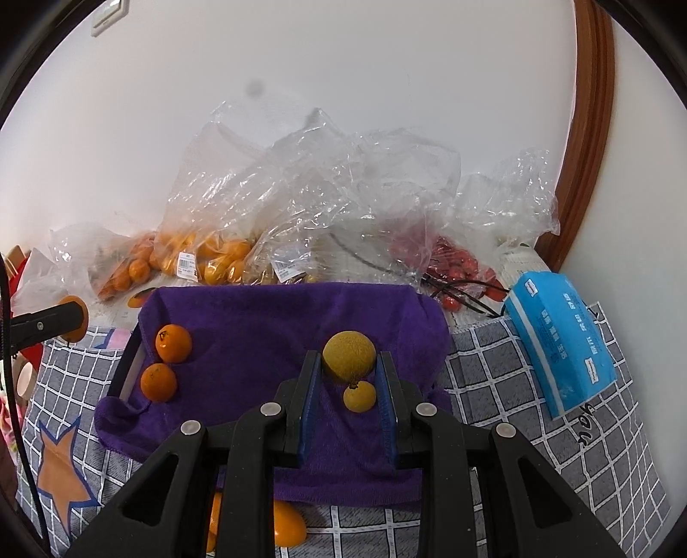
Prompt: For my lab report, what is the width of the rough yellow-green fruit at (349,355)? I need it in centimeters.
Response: 2.3

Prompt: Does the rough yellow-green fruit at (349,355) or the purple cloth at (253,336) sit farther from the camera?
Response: purple cloth

